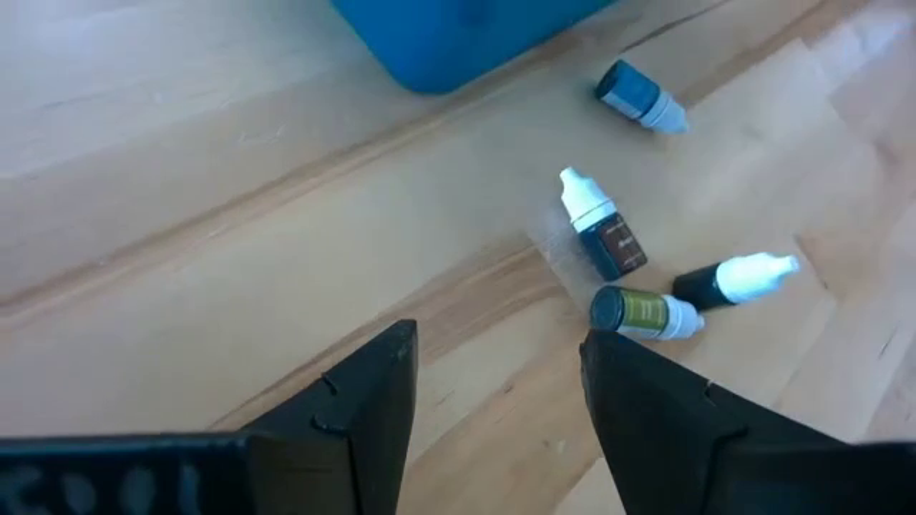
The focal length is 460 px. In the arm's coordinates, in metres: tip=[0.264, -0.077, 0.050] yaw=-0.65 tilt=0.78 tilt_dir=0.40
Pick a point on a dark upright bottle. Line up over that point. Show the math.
Dark upright bottle: at (601, 235)
Where the gripper would land: (420, 363)
Error right in the picture ~ 0.065 m
Error up in the picture ~ 0.050 m
Picture right, in the arm's axes = (cos(yaw), sin(yaw)) = (cos(-0.65), sin(-0.65)) = (0.796, -0.605)
Picture up, in the arm's axes = (-sin(yaw), cos(yaw)) = (0.605, 0.796)
Move = error right * picture right + error up * picture up = 0.065 * (0.796, -0.605) + 0.050 * (0.605, 0.796) = (0.082, 0.000) m
Goal = tip + move = (0.264, -0.077) + (0.082, 0.000) = (0.346, -0.077) m
Distance to move = sqrt(0.082**2 + 0.000**2) = 0.082 m
Lined up before the move (within 0.02 m)? 0.082 >= 0.02, so no
